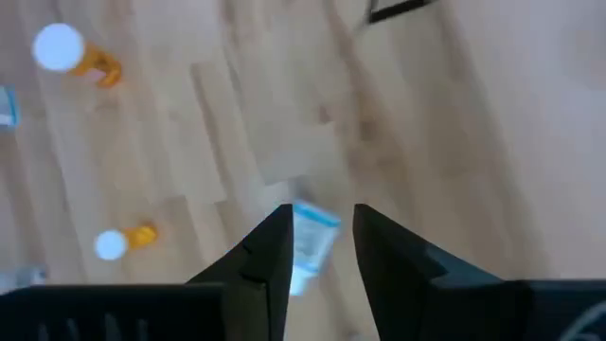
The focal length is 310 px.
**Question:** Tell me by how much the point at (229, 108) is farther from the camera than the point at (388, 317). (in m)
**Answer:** 0.256 m

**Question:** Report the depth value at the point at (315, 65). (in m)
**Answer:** 0.329 m

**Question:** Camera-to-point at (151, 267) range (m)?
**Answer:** 0.335 m

